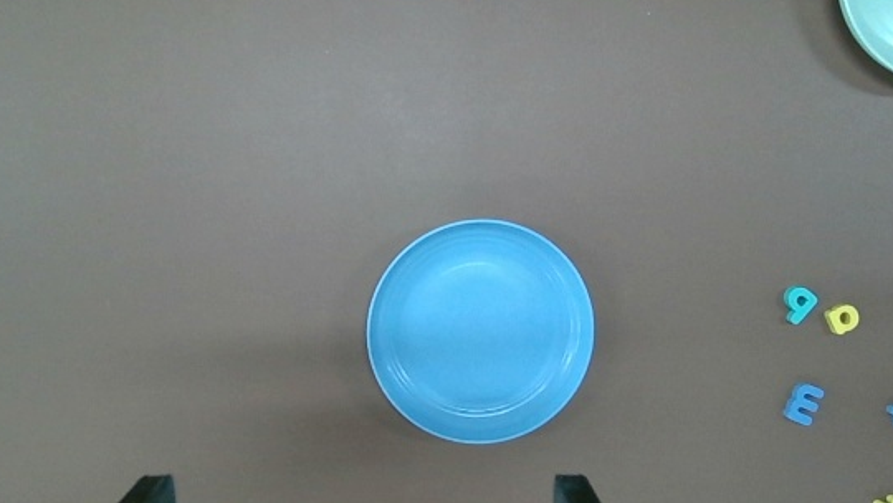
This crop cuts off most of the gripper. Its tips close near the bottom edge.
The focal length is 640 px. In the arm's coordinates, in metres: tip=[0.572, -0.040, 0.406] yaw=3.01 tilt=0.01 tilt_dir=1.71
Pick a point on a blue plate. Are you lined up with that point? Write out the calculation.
Blue plate: pixel (480, 313)
Where the gripper would land: (394, 276)
Offset right in the image: about 0.075 m
Offset up in the image: about -0.036 m
Image right, in the arm's axes = (cos(yaw), sin(yaw)) = (cos(3.01), sin(3.01)) = (-0.991, 0.131)
Image up, in the arm's axes = (-sin(yaw), cos(yaw)) = (-0.131, -0.991)
Move = offset right * image right + offset up * image up = 0.075 * (-0.991, 0.131) + (-0.036) * (-0.131, -0.991) = (-0.070, 0.046) m
New position = tip + move = (0.572, -0.040) + (-0.070, 0.046) = (0.502, 0.006) m
Distance to move = sqrt((-0.070)^2 + 0.046^2) = 0.084 m
Lined up (within 0.02 m)? 0.084 >= 0.02, so no
